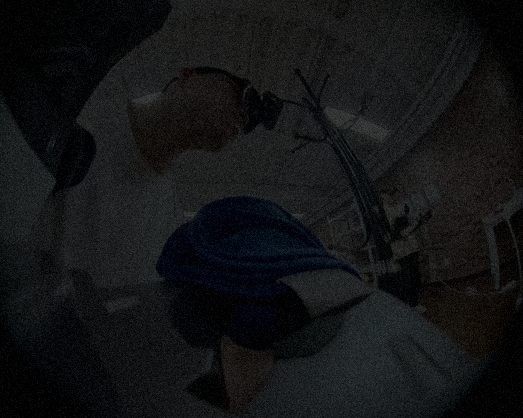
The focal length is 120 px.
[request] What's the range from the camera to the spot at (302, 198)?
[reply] 11.1 feet
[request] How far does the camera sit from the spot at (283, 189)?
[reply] 10.9 feet
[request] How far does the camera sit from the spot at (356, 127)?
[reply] 4.0 feet
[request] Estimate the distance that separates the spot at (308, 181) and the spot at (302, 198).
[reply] 1.7 feet
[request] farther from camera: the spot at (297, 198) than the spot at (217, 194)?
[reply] yes
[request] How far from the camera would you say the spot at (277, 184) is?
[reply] 10.4 feet
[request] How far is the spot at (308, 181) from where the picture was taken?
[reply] 10.5 feet
